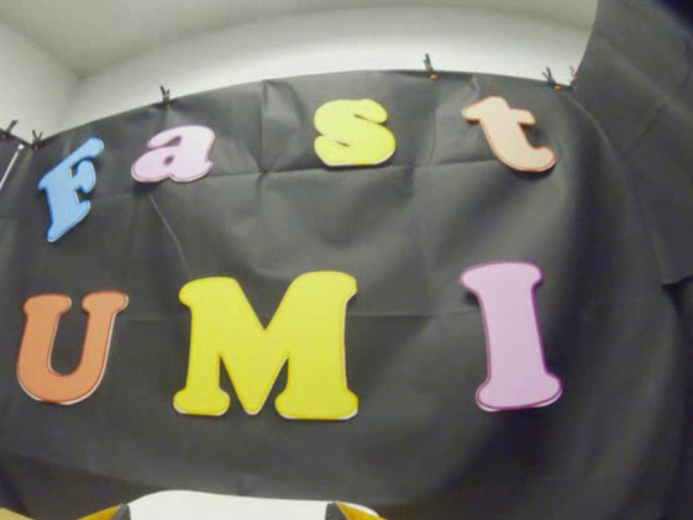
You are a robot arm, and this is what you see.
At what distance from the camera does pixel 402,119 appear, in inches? Roughly 37.8 in.
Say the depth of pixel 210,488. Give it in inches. Roughly 22.8 in.
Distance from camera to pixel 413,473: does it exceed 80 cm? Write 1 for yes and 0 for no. 0
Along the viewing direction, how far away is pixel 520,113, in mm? Roughly 895 mm.
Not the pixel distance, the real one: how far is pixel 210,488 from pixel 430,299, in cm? Roughly 57.9 cm.
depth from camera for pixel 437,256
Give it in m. Roughly 0.774 m.
